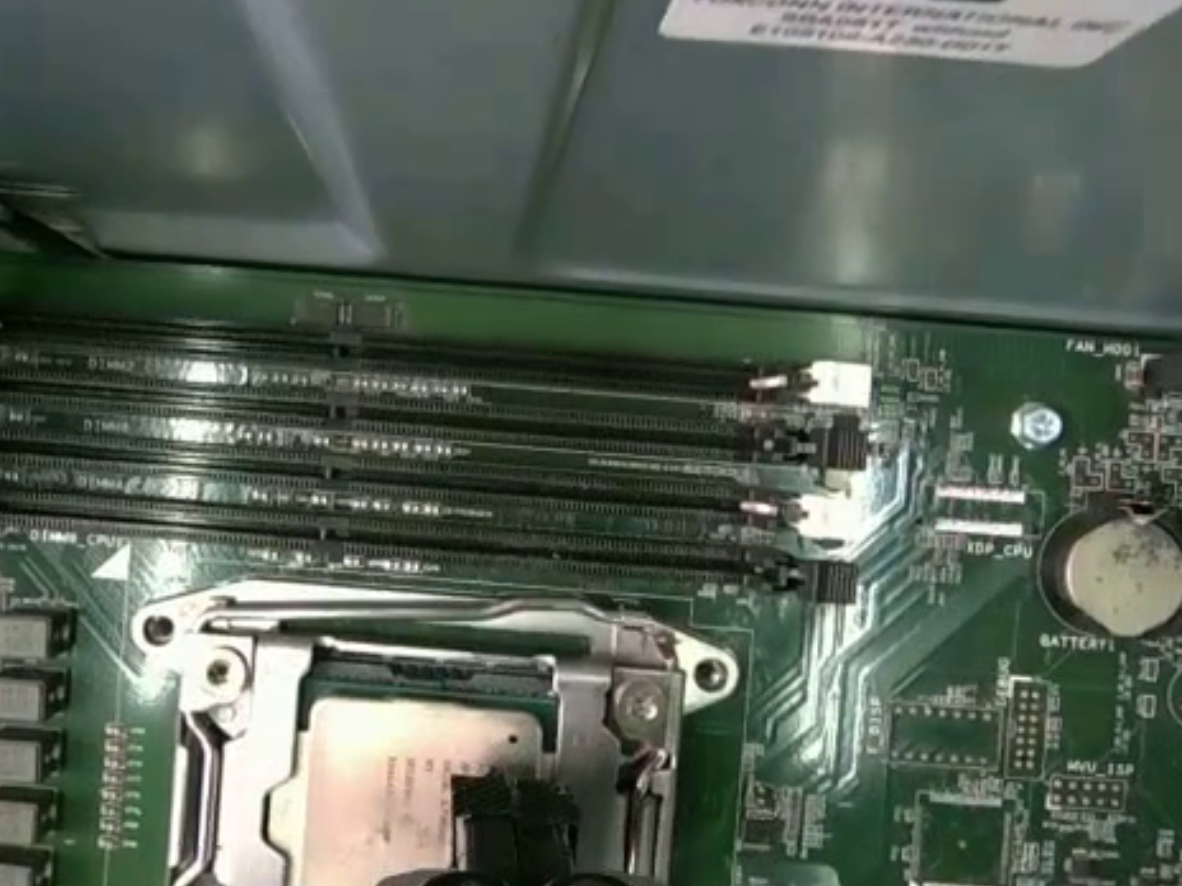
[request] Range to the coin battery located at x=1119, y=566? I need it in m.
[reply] Close to 0.163 m.
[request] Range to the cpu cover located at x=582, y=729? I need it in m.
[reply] Close to 0.163 m.
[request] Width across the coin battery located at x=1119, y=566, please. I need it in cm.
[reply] My estimate is 2.0 cm.
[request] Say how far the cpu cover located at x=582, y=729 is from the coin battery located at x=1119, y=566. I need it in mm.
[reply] Somewhere around 92 mm.
